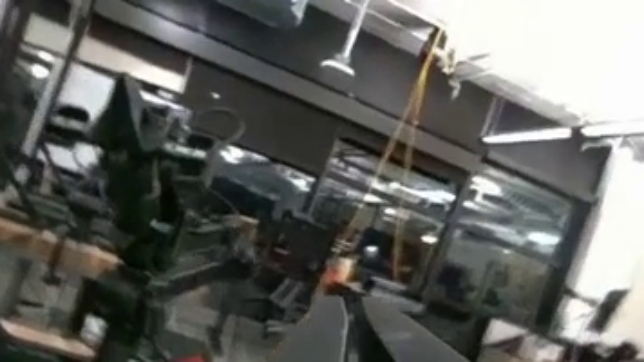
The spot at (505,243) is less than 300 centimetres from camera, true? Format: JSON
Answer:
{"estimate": false}
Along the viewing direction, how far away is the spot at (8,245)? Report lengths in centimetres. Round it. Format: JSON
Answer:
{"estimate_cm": 163}
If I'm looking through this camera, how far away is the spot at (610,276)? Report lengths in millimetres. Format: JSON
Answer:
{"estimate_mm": 4754}
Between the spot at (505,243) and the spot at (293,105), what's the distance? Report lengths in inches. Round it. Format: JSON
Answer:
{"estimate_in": 84}
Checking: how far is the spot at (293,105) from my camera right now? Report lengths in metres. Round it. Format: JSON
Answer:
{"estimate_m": 4.89}
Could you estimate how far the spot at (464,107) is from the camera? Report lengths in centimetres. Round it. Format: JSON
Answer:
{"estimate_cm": 509}
